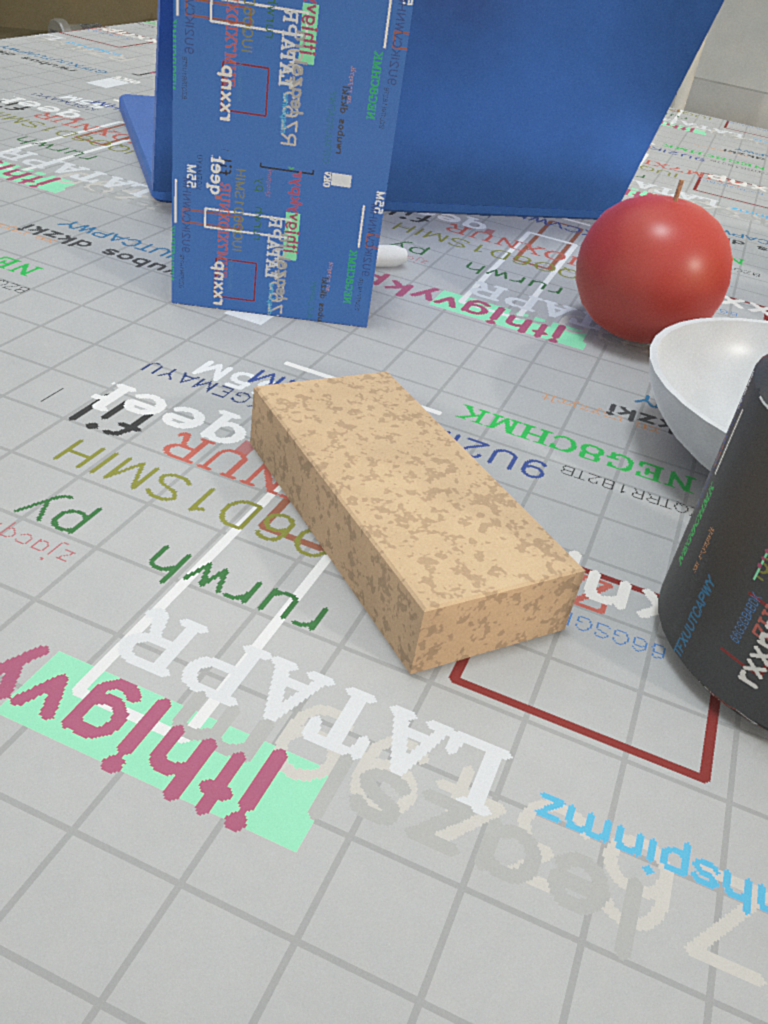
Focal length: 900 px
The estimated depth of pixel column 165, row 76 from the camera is 49.3 cm.
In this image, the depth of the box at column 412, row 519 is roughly 27.9 cm.
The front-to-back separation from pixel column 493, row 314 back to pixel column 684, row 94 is 177.9 cm.
